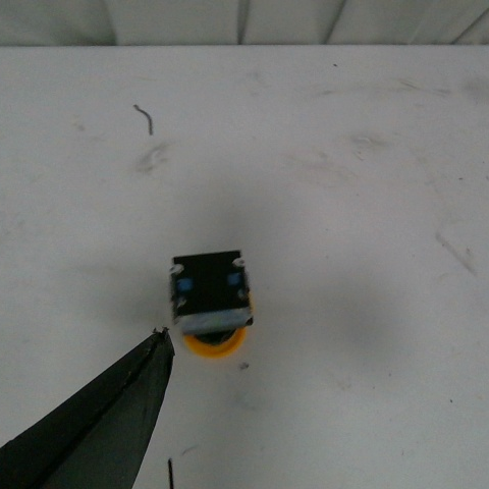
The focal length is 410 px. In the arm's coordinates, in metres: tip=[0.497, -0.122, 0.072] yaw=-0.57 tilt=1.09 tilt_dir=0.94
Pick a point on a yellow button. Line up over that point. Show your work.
Yellow button: pixel (210, 297)
Going straight down, the gripper lands at: (272, 428)
Gap right in the picture ≈ -0.038 m
Gap up in the picture ≈ 0.042 m
Picture right, in the arm's axes = (cos(yaw), sin(yaw)) = (cos(-0.57), sin(-0.57)) = (0.842, -0.540)
Picture up, in the arm's axes = (-sin(yaw), cos(yaw)) = (0.540, 0.842)
Move = gap right * picture right + gap up * picture up = -0.038 * (0.842, -0.540) + 0.042 * (0.540, 0.842) = (-0.009, 0.056) m
Target = tip + move = (0.497, -0.122) + (-0.009, 0.056) = (0.488, -0.066) m
Length of the move = sqrt((-0.009)^2 + 0.056^2) = 0.057 m
Lined up already (within 0.02 m)? 0.057 >= 0.02, so no
